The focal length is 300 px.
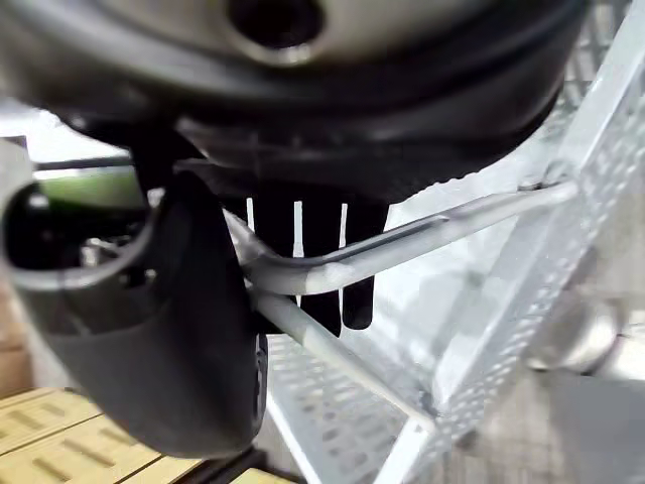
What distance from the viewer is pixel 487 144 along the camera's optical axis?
0.063 meters

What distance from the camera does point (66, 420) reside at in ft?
2.868

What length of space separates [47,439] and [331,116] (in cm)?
119.8

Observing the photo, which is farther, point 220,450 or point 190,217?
point 220,450

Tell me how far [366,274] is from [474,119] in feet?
0.156

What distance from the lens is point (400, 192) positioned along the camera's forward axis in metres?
0.077

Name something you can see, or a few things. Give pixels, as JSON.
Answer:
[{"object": "metal mesh basket", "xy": [343, 402]}]

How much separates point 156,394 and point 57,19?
0.058 m

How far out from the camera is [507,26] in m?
0.043

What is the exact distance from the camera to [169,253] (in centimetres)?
4.7

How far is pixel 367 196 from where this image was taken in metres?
0.077

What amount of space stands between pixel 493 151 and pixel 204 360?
0.073 m

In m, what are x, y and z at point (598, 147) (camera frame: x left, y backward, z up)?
(-0.128, -0.142, 0.047)

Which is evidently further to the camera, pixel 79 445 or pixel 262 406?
pixel 79 445

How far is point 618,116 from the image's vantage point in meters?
0.138

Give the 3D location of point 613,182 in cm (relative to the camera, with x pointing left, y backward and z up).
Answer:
(-15.7, -16.5, 3.6)

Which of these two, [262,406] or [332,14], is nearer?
[332,14]

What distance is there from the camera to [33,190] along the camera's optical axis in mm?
46
